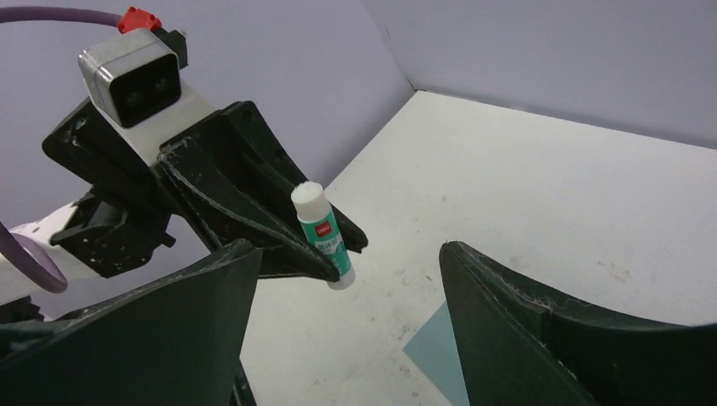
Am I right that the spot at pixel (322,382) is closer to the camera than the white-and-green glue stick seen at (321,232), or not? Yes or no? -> No.
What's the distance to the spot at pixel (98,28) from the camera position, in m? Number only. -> 0.598
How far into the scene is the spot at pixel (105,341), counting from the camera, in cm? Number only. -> 5.9
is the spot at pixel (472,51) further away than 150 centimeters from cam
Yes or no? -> No.
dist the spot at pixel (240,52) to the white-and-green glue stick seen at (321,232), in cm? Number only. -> 63.9
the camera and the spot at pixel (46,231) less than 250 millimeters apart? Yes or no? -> No.
